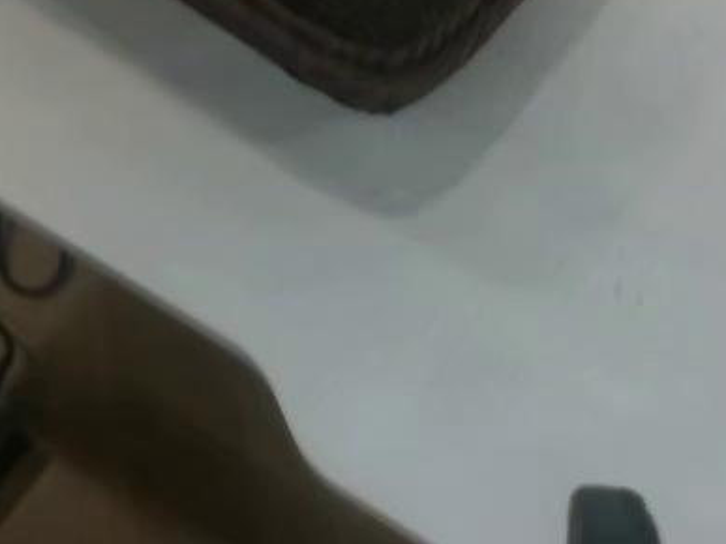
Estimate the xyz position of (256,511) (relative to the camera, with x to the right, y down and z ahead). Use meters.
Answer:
(-0.129, 0.291, 1.389)

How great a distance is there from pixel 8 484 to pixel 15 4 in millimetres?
1015

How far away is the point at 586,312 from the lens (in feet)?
1.487

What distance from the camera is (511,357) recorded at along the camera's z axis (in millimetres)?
447

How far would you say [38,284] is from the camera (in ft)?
4.958

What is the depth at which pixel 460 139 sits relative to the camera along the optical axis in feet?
1.585

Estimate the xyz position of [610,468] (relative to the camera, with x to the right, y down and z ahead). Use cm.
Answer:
(9.4, 7.5, 43.0)

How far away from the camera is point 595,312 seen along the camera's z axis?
45.3cm

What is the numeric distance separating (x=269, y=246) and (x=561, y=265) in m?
0.119

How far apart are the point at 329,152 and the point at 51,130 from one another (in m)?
0.117

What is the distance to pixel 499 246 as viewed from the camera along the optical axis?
46.4 centimetres

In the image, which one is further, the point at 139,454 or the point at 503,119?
the point at 139,454

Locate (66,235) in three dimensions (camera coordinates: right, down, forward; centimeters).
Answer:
(-12.0, -1.5, 47.0)

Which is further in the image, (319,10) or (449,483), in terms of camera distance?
(319,10)

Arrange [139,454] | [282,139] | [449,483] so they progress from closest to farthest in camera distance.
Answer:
1. [449,483]
2. [282,139]
3. [139,454]

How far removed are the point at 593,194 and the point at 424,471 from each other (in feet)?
0.450

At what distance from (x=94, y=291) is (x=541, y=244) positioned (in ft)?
3.678

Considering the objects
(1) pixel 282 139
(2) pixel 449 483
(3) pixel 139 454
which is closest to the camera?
(2) pixel 449 483

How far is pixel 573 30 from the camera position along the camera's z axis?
0.502 metres

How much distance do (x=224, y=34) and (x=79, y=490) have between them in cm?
101.7

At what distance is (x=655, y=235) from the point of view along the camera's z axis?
46.5 centimetres

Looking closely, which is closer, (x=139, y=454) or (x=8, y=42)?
(x=8, y=42)

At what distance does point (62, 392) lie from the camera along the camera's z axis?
1455mm
